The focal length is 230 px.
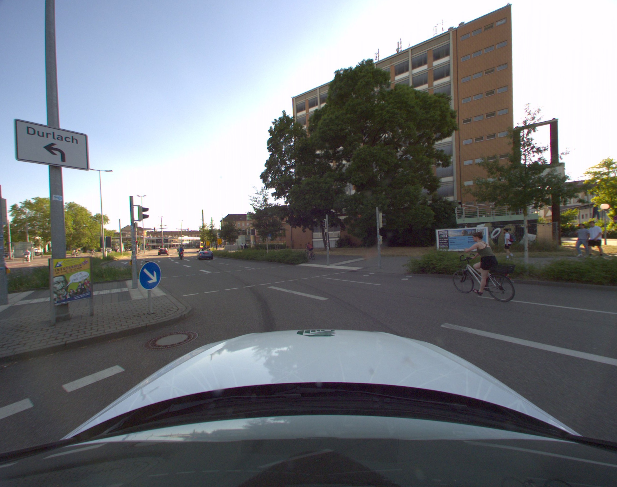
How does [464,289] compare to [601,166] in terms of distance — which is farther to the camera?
[601,166]

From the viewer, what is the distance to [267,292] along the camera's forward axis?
24.7ft

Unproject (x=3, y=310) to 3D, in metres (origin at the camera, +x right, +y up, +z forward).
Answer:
(-8.31, -1.81, 6.20)

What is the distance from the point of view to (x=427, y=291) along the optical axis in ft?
23.5

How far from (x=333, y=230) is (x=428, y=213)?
20.7 m

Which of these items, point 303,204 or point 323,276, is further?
point 303,204

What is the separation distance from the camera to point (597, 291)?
253 inches

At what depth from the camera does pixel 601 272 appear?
23.2 feet

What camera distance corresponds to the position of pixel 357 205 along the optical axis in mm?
21376

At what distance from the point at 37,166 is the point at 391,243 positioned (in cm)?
3175

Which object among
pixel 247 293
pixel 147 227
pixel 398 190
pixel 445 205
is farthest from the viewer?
pixel 147 227

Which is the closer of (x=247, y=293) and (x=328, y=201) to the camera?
(x=247, y=293)

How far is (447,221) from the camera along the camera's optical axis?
25382 millimetres

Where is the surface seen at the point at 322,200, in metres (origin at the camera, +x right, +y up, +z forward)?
(0.94, 3.84, 21.61)

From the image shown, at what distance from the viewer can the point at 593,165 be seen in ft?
105

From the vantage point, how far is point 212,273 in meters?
13.8

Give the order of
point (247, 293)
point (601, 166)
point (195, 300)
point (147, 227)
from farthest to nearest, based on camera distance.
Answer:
point (147, 227) > point (601, 166) > point (247, 293) > point (195, 300)

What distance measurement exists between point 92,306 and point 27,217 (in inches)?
4606

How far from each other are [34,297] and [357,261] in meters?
15.7

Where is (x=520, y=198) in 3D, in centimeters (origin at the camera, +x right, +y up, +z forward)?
(751, 154, 834)

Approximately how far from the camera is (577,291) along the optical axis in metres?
6.57

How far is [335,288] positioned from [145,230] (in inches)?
2298

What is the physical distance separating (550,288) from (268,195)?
2046 centimetres
